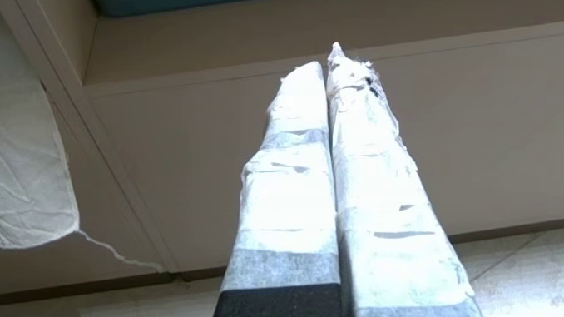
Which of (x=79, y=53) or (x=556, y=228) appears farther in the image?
(x=556, y=228)

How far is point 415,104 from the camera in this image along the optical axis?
0.458 metres

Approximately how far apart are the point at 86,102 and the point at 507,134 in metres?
0.374

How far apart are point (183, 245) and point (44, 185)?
20.4cm

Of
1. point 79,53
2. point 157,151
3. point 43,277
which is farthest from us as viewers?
point 43,277

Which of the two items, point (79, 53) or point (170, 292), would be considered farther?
point (170, 292)

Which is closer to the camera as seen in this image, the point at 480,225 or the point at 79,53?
the point at 79,53

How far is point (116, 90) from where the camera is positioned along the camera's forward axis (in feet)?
1.392

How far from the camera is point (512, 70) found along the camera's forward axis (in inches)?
17.07

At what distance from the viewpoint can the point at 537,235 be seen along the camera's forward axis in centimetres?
67.6

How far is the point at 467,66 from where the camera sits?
42.7 centimetres

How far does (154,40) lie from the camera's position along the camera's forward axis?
44.4 centimetres

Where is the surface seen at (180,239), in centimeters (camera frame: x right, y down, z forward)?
(-11.3, 8.9, 61.4)

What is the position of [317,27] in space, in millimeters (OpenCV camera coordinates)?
(29, -106, 429)

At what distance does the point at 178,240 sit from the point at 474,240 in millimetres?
365

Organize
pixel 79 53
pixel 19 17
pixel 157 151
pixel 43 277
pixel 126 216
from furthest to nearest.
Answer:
pixel 43 277 > pixel 126 216 > pixel 157 151 > pixel 79 53 > pixel 19 17

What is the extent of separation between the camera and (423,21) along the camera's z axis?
41.7 centimetres

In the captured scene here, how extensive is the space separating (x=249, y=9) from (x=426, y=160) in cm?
22.4

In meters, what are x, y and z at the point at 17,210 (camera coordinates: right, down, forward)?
(-0.223, 0.043, 0.461)

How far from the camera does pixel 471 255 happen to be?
676mm

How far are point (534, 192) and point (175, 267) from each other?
0.421 m

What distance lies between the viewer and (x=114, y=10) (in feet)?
1.514

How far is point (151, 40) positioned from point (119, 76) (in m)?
0.046
